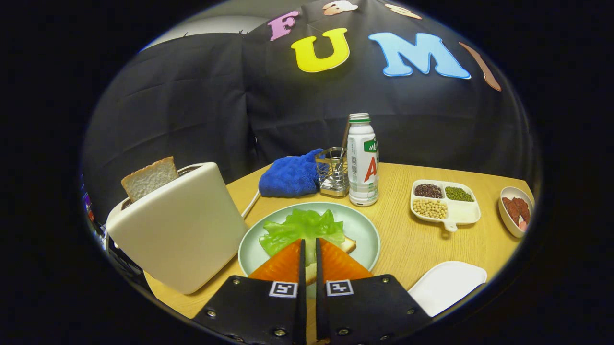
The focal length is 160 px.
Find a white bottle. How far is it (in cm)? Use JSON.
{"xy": [363, 160], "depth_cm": 24.8}
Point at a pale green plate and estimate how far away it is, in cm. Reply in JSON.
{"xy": [367, 235], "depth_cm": 19.5}
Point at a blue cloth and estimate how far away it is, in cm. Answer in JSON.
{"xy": [290, 175], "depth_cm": 37.0}
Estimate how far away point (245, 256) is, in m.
0.178
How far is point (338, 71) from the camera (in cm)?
45.6
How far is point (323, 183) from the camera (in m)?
0.349
